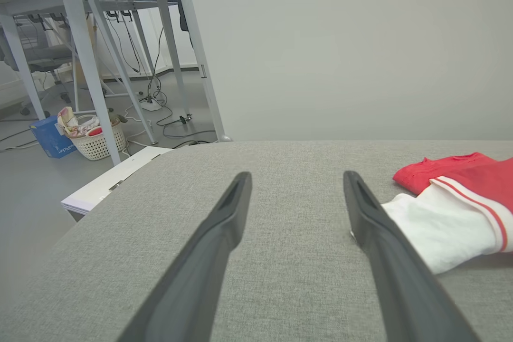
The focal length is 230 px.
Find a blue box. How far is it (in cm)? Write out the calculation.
Position in the image: (50, 137)
Edge pixels: (42, 120), (63, 156)
Span in pixels = √((63 - 42)² + (156 - 120)²) = 42 px
Actual span ≈ 21.0 cm
Distance = focal length · actual span / span in pixels = 230 · 21.0 / 42 = 115.0 cm
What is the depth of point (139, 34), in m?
2.02
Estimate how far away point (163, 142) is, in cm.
130.0
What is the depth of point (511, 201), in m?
0.19
